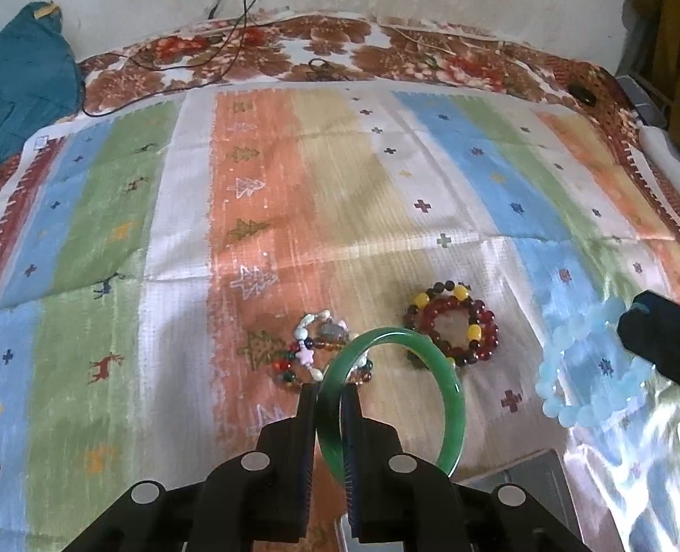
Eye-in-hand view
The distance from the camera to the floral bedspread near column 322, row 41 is 27.0 inches.
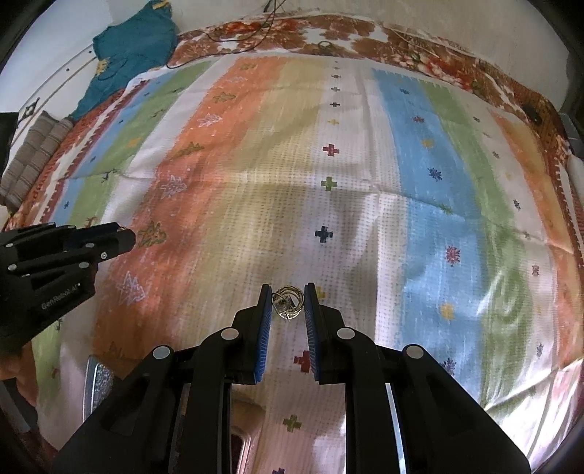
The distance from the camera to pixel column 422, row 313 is 6.8 inches.
